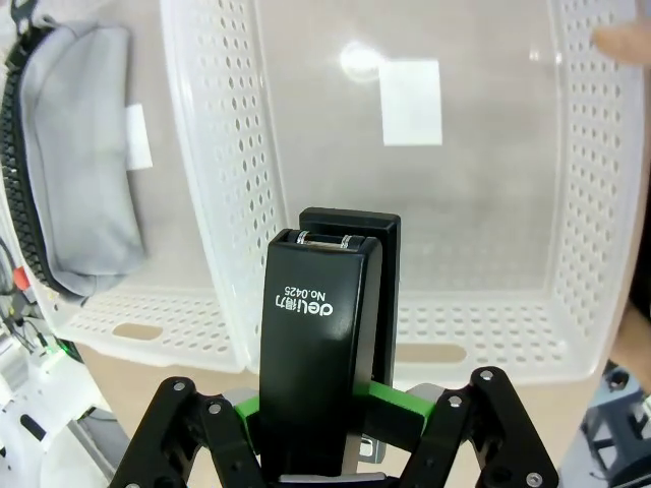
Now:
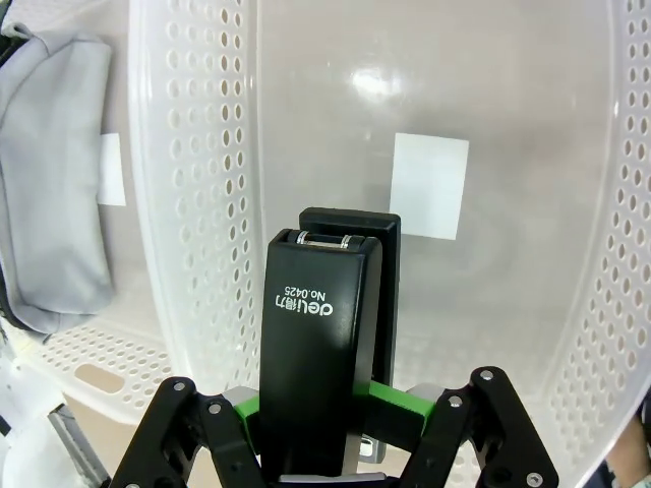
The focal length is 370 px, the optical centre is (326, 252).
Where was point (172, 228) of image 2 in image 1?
[207, 152]
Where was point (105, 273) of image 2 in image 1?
[136, 235]
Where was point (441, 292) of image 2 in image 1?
[440, 197]
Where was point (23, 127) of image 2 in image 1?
[57, 103]
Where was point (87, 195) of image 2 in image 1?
[117, 164]
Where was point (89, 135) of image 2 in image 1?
[115, 110]
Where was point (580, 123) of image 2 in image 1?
[533, 40]
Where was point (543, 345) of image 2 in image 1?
[539, 238]
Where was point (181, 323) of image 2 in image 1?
[219, 236]
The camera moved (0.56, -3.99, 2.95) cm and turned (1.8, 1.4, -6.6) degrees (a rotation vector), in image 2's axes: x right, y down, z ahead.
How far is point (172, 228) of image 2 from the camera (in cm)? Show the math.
Match in image 1: (207, 152)
Lens distortion: too large to triangulate
Depth by eye ≈ 13.9 cm
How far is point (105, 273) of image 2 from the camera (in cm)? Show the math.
Match in image 1: (136, 235)
Lens distortion: too large to triangulate
Depth by eye ≈ 24.5 cm
